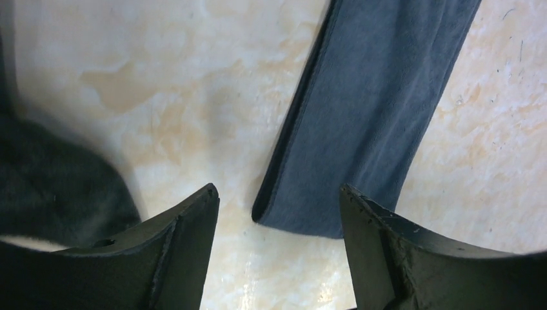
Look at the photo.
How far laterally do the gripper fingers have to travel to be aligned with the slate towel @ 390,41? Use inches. right: 3.8
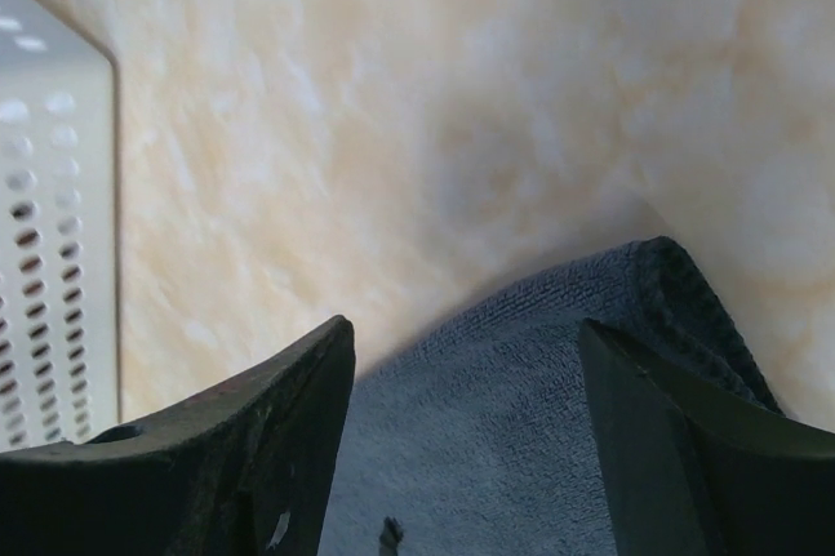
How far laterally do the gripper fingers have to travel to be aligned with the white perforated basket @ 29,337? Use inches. left: 8.3
